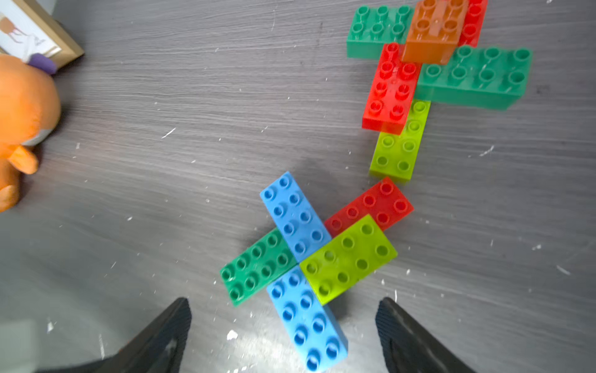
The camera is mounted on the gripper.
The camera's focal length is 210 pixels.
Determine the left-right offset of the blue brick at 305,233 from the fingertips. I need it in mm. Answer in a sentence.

Laterally, the blue brick at 305,233 lies away from the gripper tips by 13 mm right.

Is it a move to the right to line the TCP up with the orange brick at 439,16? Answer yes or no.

Yes

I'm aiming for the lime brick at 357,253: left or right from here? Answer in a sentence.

To reach the lime brick at 357,253, the hand has to go right.

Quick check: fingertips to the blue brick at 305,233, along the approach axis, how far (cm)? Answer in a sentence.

The remaining forward travel before the fingers are even with the blue brick at 305,233 is 6.9 cm.

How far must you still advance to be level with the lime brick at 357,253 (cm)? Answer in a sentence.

The forward distance from the fingertips along the approach axis to the lime brick at 357,253 is 5.2 cm.

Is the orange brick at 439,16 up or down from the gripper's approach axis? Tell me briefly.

Move up.

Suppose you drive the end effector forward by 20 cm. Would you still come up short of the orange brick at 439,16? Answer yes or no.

No

